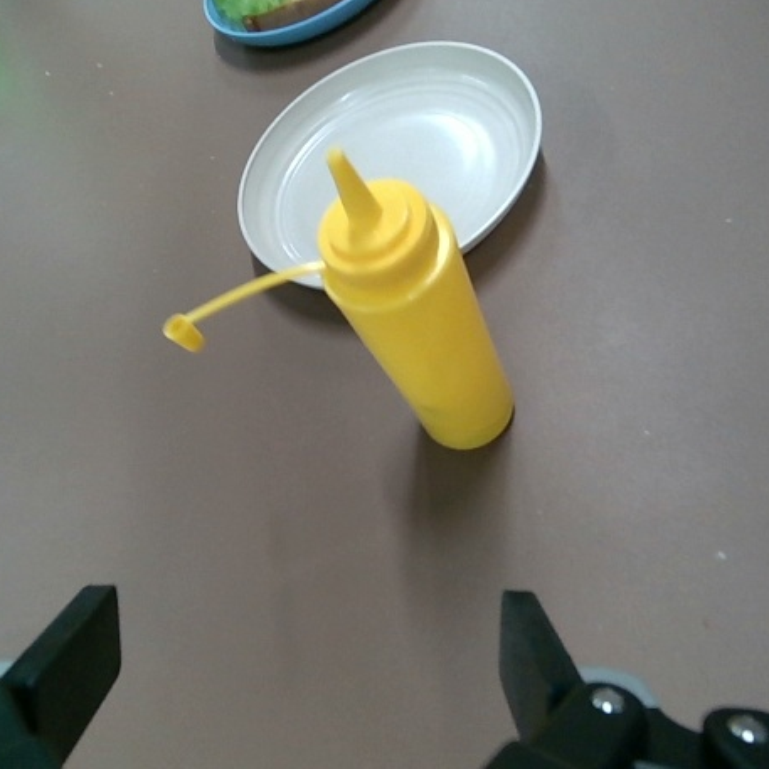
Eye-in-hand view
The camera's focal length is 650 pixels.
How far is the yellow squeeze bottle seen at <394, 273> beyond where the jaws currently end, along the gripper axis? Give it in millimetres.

Roughly 47 mm ahead of the tips.

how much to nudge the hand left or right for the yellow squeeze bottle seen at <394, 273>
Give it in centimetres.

Roughly 2.2 cm right for the yellow squeeze bottle seen at <394, 273>.

